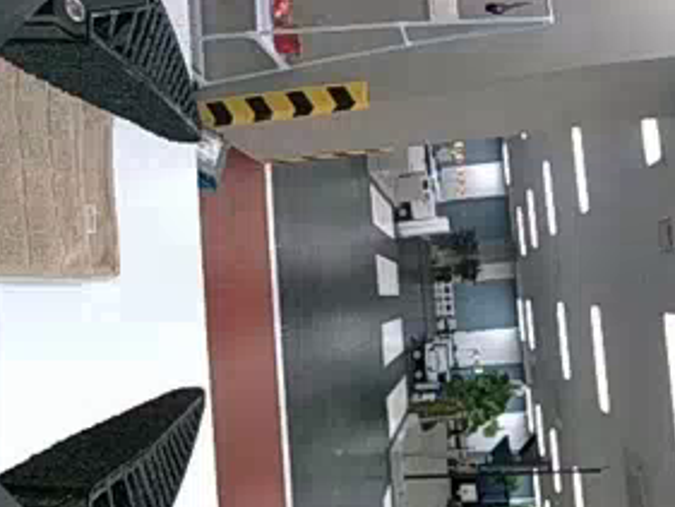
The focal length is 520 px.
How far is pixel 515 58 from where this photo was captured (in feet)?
6.917

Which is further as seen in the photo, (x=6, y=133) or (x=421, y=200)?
(x=421, y=200)

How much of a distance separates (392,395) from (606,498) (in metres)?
3.013

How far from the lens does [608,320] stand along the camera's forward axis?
17.921 feet

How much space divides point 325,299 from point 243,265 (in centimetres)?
157.8

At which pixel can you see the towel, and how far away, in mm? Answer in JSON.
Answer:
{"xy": [44, 181], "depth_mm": 499}

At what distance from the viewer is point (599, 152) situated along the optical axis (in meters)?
5.302

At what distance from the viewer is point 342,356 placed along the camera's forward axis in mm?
4808

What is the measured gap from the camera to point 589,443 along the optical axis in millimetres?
6852

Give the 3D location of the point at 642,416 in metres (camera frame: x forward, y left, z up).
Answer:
(4.567, -2.888, -1.552)

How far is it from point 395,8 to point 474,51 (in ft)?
1.340

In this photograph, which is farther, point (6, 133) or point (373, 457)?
point (373, 457)

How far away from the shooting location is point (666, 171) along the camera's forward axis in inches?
141.03

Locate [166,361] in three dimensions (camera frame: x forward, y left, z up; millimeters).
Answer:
(654, 201, -130)

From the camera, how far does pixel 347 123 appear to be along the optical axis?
8.392 ft

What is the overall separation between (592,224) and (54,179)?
20.610 feet

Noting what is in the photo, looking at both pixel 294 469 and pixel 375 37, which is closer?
pixel 375 37

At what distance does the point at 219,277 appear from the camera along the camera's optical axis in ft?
8.840
